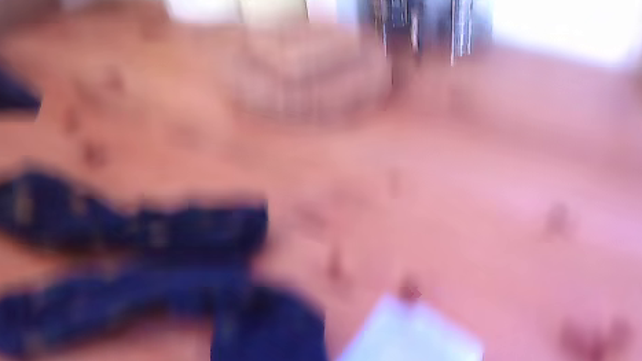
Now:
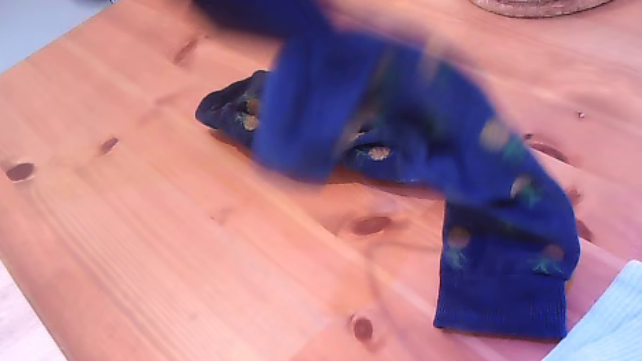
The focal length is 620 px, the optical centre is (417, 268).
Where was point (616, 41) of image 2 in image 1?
[361, 149]
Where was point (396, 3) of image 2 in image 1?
[169, 112]
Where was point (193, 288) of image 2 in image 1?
out of view
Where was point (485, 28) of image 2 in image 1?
[253, 135]
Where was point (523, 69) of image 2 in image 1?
[287, 169]
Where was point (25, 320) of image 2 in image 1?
out of view
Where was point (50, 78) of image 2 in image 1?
out of view
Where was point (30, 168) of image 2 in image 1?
out of view
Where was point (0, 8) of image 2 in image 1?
out of view
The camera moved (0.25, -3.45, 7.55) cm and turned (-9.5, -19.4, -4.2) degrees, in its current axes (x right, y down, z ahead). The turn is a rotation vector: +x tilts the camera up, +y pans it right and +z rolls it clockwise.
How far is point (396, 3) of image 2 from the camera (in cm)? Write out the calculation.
Same point in image 1: (169, 112)
Lens distortion: small
With the camera's turn undone = (169, 112) rotated by (9.5, 19.4, 4.2) degrees = (399, 1)
Shift in x = 399 - 396 = 3 px, too small to triangulate
Estimated depth ~ 59.6 cm
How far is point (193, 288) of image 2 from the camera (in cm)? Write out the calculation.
Same point in image 1: out of view, so can't triangulate
Estimated depth ~ 42.7 cm
